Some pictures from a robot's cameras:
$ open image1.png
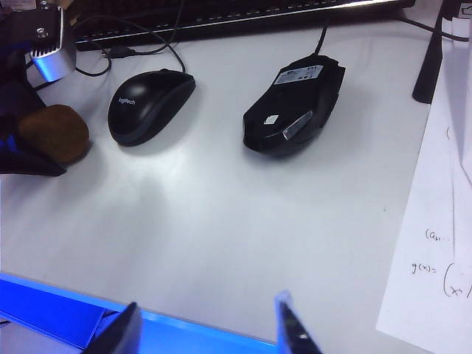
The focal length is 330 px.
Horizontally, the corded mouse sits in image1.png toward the left.
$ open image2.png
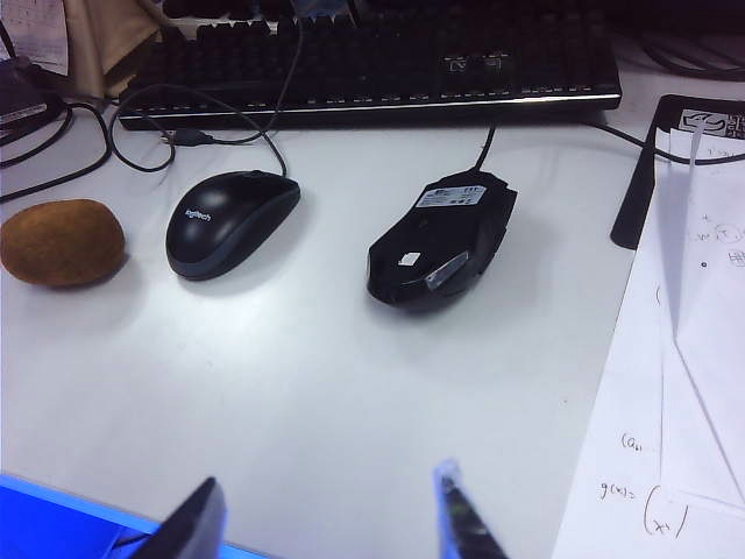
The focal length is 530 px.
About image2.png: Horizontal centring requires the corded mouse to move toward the right.
